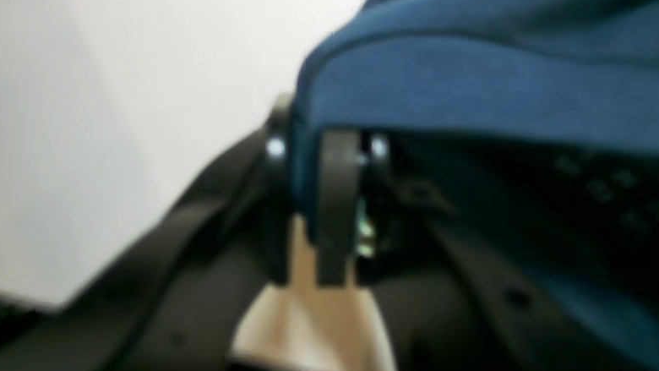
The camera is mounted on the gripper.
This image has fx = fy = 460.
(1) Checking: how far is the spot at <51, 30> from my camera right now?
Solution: approx. 18.0 centimetres
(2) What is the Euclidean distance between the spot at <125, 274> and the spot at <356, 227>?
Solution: approx. 4.9 centimetres
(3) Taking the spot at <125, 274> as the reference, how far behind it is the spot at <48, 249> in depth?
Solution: approx. 11.9 centimetres
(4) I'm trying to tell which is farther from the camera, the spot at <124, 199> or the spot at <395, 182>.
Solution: the spot at <124, 199>
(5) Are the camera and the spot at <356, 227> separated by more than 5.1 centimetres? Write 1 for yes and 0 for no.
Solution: 1
